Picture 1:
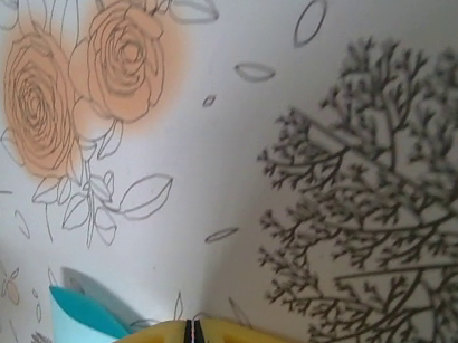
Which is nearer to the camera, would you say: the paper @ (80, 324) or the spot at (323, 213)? The spot at (323, 213)
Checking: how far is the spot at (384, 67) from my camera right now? 2.5 inches
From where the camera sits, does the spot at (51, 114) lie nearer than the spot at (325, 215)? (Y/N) N
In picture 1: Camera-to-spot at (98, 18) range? 3.8 inches
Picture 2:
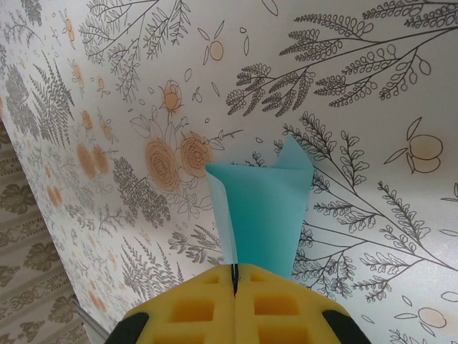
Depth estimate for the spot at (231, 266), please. 3.4 inches
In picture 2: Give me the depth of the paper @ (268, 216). 5.9 inches
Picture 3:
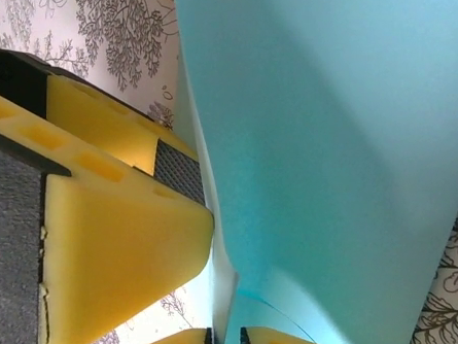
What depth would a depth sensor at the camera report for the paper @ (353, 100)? 3.4 inches
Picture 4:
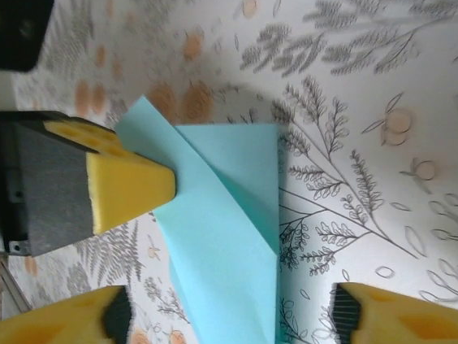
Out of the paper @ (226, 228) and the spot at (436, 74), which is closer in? The spot at (436, 74)
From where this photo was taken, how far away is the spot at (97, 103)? 11.9 inches
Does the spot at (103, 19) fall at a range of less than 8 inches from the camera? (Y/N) N
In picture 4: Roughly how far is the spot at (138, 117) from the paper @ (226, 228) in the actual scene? 2.7 inches
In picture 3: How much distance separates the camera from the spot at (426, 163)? 3.0 inches
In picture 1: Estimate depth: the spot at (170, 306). 4.0 inches
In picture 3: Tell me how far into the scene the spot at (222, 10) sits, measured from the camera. 4.6 inches
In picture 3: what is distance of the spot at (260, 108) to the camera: 4.3 inches
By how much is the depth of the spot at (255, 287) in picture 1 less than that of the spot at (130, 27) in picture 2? 3.6 inches
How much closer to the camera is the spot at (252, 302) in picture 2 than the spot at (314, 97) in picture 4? 3.0 inches
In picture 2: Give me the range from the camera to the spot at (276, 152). 5.3 inches
